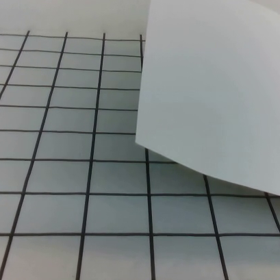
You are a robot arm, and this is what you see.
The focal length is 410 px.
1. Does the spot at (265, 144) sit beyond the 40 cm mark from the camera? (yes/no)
no
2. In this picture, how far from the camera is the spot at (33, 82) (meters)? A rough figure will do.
0.46 m
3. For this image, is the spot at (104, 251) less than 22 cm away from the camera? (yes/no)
no
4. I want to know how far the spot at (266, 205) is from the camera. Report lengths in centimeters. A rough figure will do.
33 cm
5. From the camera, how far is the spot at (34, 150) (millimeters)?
377 mm
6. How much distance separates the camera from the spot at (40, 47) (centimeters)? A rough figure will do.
53 cm
